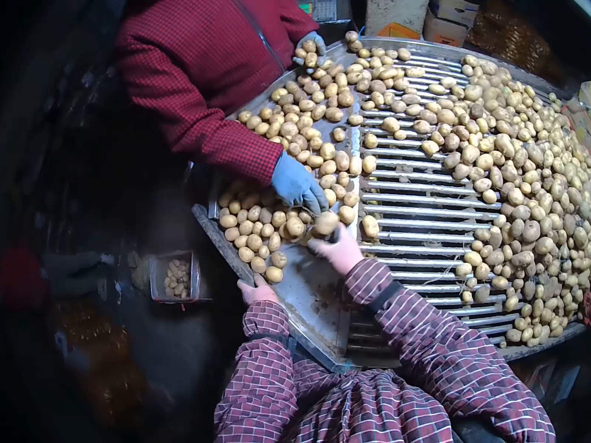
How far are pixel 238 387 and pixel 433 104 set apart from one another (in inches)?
30.87

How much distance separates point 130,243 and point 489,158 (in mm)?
1991

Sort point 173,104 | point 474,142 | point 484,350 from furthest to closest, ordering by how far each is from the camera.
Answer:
point 474,142 > point 173,104 > point 484,350

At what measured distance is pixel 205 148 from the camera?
1.404ft

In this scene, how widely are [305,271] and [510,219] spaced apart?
0.549m

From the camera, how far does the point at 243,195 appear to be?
23.40 inches

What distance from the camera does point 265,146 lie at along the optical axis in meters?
0.446

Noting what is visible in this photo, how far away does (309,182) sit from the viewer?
0.476 metres

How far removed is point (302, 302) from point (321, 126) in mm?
470

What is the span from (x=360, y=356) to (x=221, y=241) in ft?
1.450

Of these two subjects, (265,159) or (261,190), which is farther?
(261,190)

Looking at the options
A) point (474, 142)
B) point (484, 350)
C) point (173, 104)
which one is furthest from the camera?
point (474, 142)

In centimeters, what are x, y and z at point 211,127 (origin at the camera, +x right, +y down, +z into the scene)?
(-17.6, -18.9, 41.5)

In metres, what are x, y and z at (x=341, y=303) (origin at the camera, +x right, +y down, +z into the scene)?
(0.103, 0.191, 0.496)

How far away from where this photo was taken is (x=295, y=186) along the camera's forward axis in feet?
1.554

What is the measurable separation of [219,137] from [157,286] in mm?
781

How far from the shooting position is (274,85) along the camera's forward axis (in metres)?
0.622

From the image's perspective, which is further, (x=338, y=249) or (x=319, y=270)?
(x=319, y=270)

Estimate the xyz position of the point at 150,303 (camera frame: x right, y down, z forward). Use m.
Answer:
(-1.216, 0.669, 1.511)

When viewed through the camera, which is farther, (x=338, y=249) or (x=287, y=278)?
(x=287, y=278)

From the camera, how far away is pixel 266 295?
18.36 inches

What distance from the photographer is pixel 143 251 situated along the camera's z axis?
1.392 metres

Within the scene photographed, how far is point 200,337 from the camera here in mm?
1461
